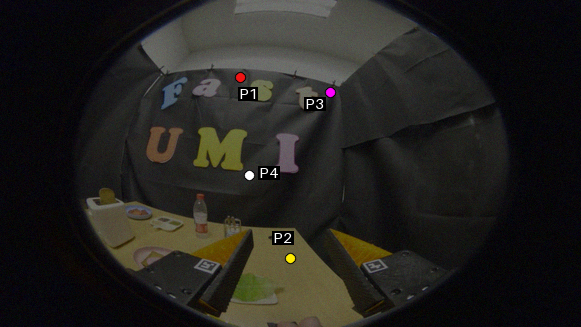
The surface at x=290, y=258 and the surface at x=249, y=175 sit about 0.662 metres from each other.
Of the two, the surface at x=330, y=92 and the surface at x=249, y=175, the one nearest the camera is the surface at x=249, y=175.
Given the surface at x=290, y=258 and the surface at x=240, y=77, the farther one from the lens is the surface at x=240, y=77.
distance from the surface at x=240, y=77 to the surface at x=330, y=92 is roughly 0.840 metres
